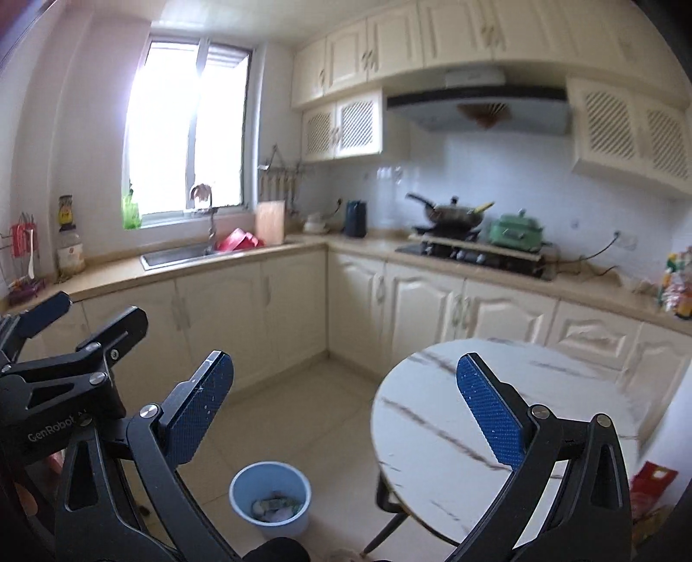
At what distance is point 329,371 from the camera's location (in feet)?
4.898

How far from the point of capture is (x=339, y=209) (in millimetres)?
2035

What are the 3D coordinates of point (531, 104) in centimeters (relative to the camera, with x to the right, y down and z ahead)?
(76.4, -70.8, 70.5)

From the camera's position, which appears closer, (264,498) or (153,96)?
(264,498)

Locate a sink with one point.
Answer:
[182,255]

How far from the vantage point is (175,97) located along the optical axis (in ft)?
3.749

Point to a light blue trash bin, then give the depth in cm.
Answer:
(270, 497), 64.8 cm

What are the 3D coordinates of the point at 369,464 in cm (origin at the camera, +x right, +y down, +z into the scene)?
(10.4, 73.1, 86.8)

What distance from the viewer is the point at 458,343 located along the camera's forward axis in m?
0.573

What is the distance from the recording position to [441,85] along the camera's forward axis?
109.4 centimetres

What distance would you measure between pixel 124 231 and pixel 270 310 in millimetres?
912

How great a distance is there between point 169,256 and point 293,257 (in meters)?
0.648

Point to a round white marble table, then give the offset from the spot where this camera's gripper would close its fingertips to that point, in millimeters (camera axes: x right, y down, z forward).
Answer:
[437, 437], offset (133, 188, 186)

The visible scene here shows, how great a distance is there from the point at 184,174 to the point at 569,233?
86.78 inches

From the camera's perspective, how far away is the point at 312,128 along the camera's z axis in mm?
1684

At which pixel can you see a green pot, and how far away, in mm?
(517, 229), 864 mm

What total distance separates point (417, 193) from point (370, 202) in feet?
1.239

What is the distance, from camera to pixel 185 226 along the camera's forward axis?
128.3cm

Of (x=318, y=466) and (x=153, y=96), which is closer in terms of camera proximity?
(x=318, y=466)

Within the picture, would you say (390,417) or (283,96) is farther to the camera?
(283,96)

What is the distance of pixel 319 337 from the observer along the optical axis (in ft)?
5.016

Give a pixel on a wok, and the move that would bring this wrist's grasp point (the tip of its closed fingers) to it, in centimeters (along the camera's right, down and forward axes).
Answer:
(454, 216), offset (49.9, -31.7, 97.7)
